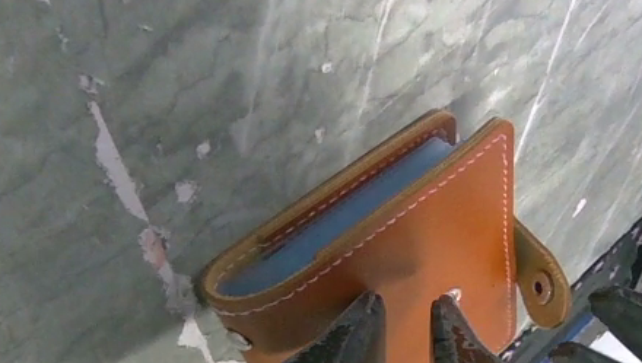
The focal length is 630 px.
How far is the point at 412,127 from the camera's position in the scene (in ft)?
0.50

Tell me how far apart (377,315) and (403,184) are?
3.5 cm

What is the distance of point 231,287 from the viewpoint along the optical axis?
13.3cm

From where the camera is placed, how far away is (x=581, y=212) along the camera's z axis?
273 mm

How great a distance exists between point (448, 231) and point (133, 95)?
81mm

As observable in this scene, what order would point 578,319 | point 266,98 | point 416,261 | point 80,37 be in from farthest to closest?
point 578,319
point 416,261
point 266,98
point 80,37

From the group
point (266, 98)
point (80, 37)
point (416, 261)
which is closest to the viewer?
point (80, 37)

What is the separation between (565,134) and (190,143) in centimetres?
15.1

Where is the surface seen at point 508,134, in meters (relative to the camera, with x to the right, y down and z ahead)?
(0.045, -0.011, 0.147)

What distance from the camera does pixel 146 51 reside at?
0.10 metres

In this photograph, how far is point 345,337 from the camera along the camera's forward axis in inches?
4.32

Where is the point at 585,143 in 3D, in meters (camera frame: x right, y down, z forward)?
(0.104, -0.015, 0.236)

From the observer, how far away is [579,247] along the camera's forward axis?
302 millimetres

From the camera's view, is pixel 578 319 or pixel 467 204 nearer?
pixel 467 204

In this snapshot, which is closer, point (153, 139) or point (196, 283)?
point (153, 139)

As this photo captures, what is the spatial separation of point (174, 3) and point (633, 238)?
1.136 ft

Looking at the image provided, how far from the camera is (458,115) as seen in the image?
0.17 m

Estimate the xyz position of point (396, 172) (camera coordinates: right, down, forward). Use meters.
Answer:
(0.018, -0.002, 0.150)

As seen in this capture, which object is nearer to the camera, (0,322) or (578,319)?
(0,322)

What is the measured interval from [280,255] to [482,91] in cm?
7.2

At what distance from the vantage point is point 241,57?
0.11 m

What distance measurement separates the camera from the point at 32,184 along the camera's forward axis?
0.10 m

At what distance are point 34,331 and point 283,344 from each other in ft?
0.16
